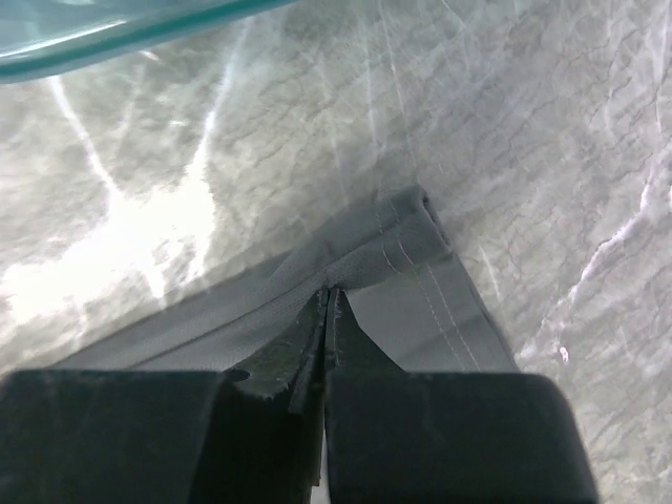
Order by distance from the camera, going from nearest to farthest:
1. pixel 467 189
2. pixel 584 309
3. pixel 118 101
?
pixel 118 101 → pixel 467 189 → pixel 584 309

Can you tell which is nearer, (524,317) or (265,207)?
(265,207)

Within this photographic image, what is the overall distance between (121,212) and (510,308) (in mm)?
175

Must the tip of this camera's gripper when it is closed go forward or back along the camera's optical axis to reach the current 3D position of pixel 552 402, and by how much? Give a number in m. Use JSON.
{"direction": "back", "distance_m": 0.117}

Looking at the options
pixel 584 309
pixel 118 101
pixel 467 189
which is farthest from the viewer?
pixel 584 309

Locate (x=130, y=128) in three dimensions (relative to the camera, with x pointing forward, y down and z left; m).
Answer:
(0.156, -0.046, 0.081)

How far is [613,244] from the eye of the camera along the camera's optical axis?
193 millimetres

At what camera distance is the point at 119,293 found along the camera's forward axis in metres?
0.170

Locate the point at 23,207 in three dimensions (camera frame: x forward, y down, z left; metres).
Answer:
(0.158, -0.016, 0.124)

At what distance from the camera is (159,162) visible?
0.161 metres

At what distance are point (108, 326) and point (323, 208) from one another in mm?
104

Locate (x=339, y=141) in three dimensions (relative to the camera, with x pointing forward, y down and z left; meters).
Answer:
(0.167, -0.044, 0.002)

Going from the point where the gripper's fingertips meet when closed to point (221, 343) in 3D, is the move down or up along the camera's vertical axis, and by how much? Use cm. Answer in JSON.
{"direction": "down", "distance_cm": 2.3}

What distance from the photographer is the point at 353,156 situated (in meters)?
0.169

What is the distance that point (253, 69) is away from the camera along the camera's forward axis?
15.7 centimetres

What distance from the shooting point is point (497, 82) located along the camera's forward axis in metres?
0.169

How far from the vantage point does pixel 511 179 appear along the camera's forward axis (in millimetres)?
180

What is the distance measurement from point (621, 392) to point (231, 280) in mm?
206

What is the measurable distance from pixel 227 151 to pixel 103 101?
0.158 ft

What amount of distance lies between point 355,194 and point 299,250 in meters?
0.033

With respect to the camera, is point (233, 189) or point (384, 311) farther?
point (384, 311)

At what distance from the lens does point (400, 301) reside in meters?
0.188

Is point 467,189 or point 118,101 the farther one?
point 467,189

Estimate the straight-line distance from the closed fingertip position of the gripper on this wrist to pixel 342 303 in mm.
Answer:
22

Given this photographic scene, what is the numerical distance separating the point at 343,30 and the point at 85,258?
0.137m

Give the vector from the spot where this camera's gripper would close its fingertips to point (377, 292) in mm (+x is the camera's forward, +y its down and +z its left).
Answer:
(36, 1, -20)

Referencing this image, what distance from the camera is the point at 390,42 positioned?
0.527 feet
